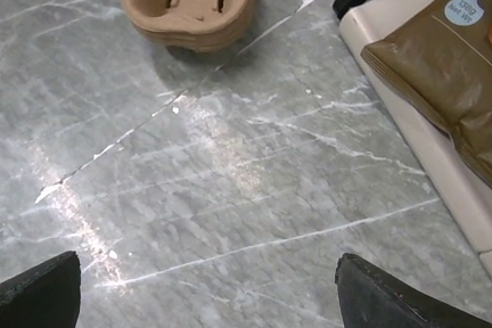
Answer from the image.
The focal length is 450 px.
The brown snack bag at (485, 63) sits 0.289 m from the gripper's fingertips.
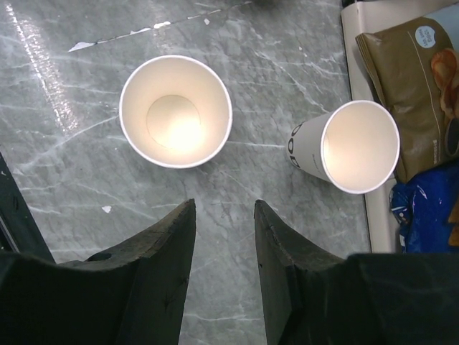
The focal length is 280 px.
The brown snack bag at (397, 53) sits 0.303 m from the gripper's fingertips.
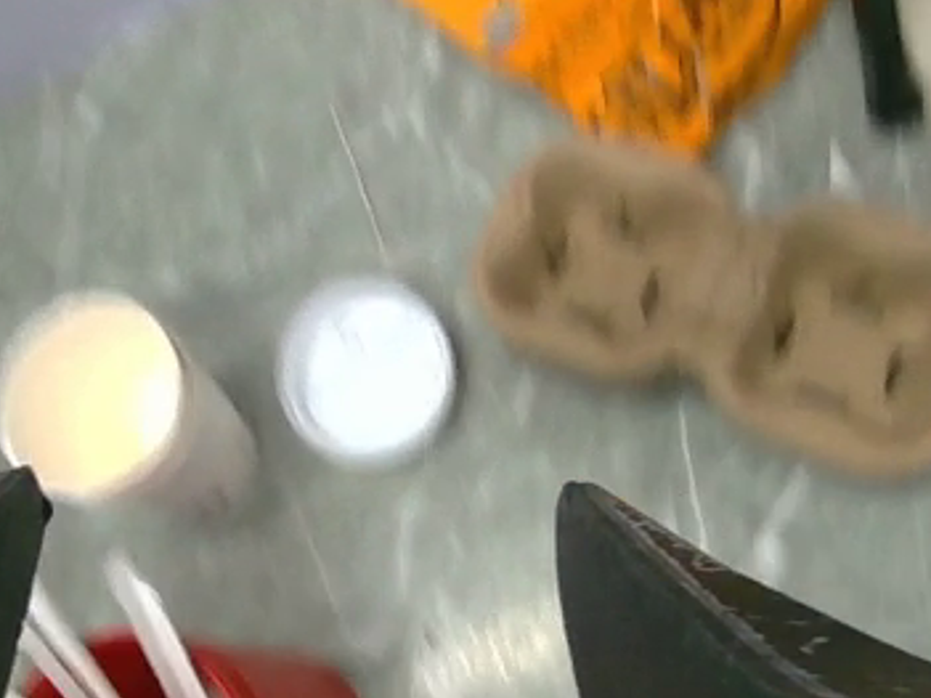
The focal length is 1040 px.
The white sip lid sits 0.387 m from the gripper's fingertips.
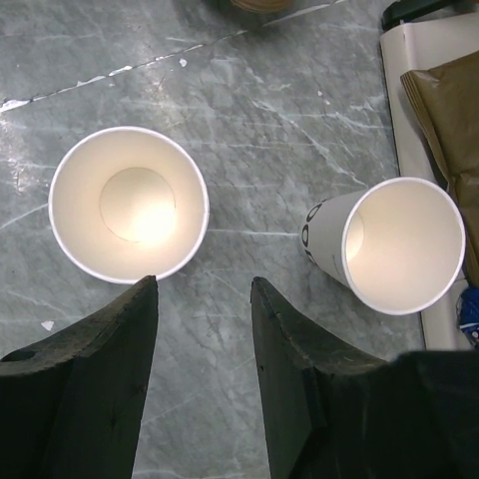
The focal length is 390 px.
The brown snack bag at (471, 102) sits 0.282 m from the gripper's fingertips.
